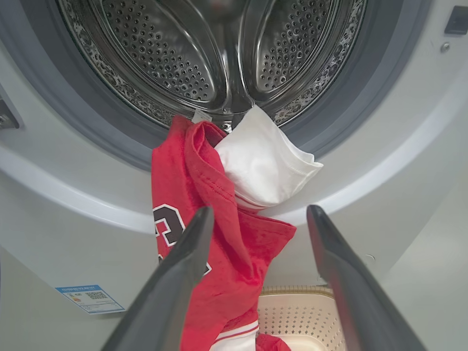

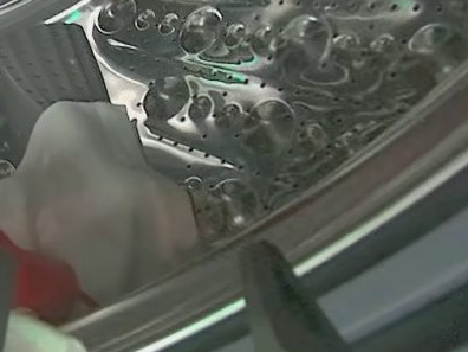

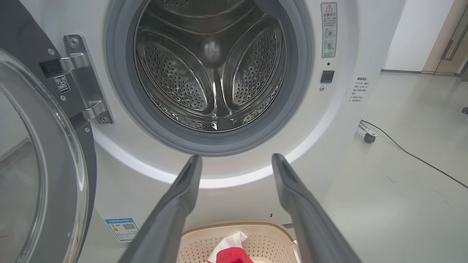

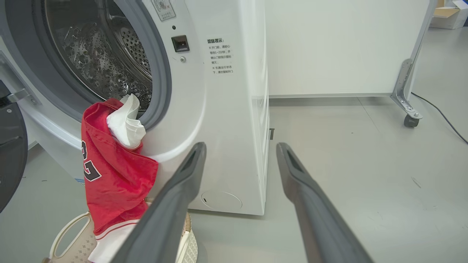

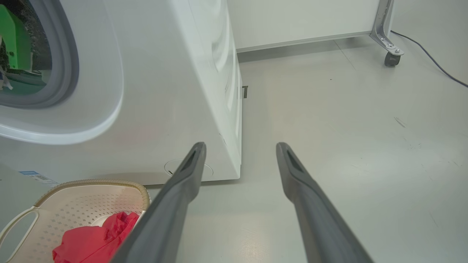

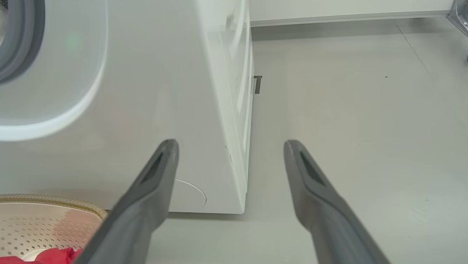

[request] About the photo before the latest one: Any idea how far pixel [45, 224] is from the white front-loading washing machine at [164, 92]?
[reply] approx. 35.3 cm
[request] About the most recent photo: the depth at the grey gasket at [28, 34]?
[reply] approx. 22.0 cm
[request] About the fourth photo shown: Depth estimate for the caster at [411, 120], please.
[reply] approx. 59.7 cm
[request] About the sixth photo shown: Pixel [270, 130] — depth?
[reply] approx. 54.1 cm
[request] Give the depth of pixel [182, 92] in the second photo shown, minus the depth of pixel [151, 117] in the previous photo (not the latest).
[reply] 6.1 cm
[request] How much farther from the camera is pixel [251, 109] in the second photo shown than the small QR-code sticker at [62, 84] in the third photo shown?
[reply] 9.2 cm
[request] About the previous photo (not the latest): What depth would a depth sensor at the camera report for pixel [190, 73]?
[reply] approx. 19.8 cm
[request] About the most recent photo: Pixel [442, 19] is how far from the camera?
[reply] approx. 78.5 cm
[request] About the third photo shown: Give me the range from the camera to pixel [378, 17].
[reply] approx. 24.6 cm
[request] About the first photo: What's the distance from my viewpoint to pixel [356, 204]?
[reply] approx. 25.4 cm
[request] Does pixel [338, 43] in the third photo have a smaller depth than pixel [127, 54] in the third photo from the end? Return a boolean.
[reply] true
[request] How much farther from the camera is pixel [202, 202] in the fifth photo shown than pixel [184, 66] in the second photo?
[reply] 8.8 cm
